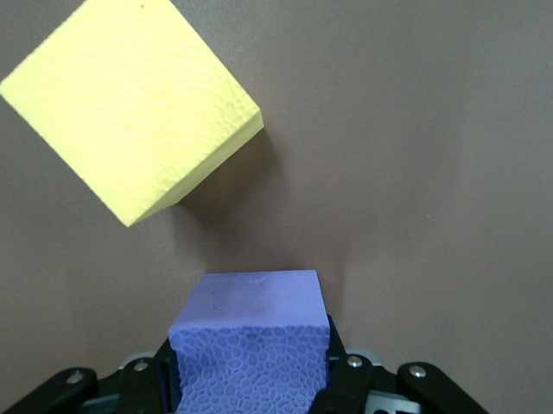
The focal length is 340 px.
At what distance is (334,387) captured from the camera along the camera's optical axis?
9.4 cm

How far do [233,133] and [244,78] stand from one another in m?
0.069

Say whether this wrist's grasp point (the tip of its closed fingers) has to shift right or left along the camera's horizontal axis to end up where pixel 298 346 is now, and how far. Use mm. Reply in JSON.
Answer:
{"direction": "right", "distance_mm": 18}

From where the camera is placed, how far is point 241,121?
112mm

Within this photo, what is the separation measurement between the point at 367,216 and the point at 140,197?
118 mm

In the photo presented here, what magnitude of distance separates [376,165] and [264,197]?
0.202 feet

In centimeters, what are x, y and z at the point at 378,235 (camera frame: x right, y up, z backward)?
(5.5, -1.5, -18.4)

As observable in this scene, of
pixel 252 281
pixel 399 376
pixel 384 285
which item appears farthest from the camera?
pixel 384 285

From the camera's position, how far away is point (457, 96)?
17.2cm

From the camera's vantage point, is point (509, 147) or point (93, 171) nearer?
point (93, 171)

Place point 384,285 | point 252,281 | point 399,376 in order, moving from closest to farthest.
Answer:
point 399,376 → point 252,281 → point 384,285

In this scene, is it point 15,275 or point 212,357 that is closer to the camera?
point 212,357

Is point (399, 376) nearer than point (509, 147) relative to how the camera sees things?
Yes

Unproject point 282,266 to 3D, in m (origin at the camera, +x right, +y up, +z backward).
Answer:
(0.002, -0.033, -0.187)

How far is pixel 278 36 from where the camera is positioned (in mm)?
165

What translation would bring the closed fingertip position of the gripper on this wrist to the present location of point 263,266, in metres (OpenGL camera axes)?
(0.003, 0.028, -0.022)

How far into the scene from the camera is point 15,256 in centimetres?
18.0

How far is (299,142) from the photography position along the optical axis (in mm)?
175

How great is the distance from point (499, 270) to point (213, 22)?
0.205 m

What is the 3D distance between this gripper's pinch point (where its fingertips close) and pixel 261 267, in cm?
3.5

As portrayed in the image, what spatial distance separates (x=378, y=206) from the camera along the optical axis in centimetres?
18.1

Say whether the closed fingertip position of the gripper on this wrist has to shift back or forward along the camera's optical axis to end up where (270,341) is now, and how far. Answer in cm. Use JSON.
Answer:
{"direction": "back", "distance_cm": 4.3}

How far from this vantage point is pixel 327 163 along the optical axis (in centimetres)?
17.7

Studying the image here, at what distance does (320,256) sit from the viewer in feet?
0.609

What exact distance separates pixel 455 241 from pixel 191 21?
181 mm

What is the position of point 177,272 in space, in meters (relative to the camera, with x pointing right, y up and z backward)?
(-0.056, -0.035, -0.185)

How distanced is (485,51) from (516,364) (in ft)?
0.596
